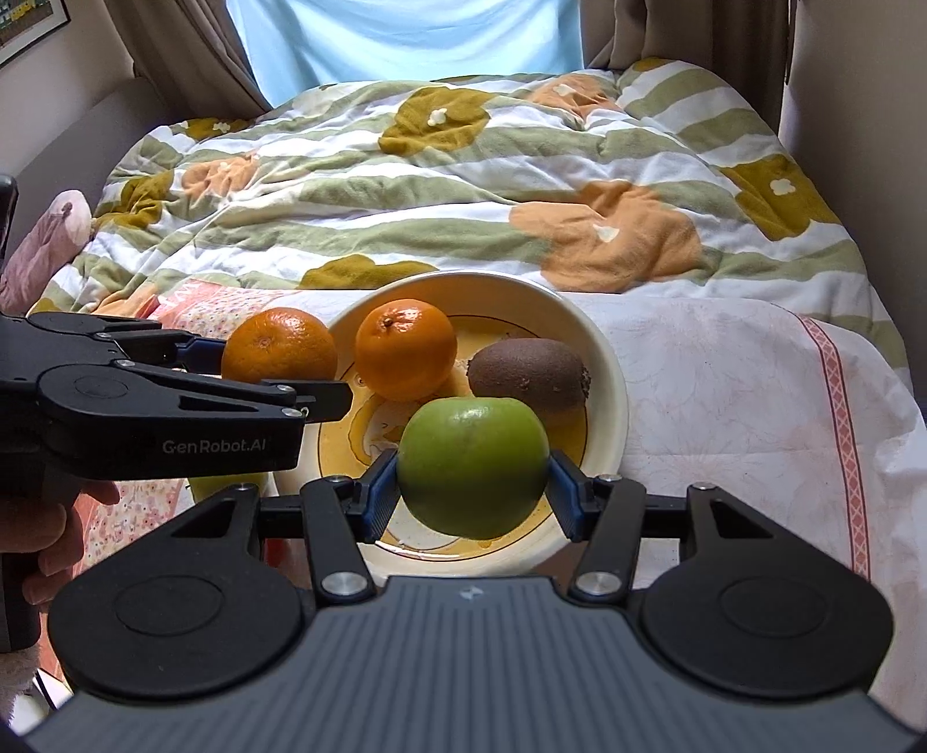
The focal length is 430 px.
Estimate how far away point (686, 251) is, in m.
0.534
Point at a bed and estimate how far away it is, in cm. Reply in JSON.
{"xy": [464, 192], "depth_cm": 68.7}
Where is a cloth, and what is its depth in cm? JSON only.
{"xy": [725, 406], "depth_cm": 23.2}
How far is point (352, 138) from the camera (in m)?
0.860
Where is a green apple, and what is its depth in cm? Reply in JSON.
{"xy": [473, 464], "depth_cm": 11.4}
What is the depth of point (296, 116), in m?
1.047
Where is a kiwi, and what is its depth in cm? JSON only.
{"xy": [528, 377], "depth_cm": 21.8}
